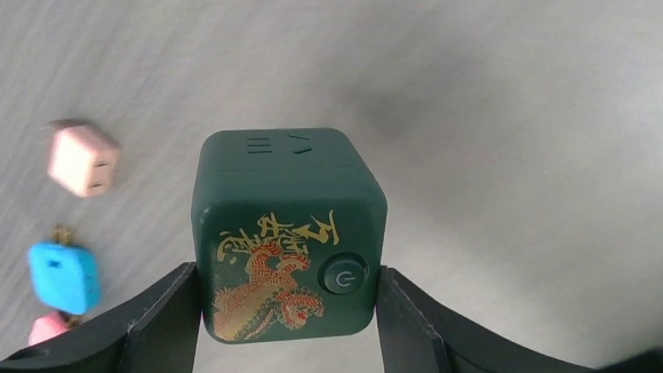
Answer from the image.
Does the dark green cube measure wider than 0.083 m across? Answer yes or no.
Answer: No
